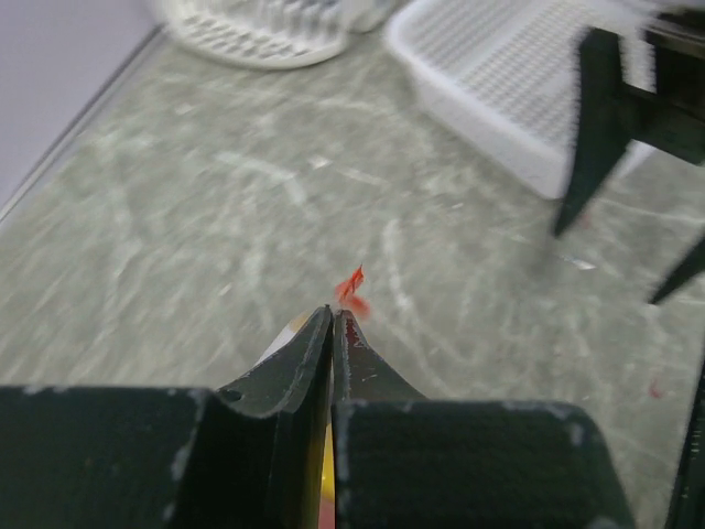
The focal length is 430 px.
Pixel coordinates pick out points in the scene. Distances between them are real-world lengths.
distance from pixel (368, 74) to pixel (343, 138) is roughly 102 millimeters
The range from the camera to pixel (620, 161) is 270 millimeters.
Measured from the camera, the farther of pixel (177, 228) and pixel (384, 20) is pixel (384, 20).
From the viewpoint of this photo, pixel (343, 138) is 501 millimeters away.
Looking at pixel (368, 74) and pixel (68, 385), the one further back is pixel (368, 74).
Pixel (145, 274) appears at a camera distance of 452 millimeters.
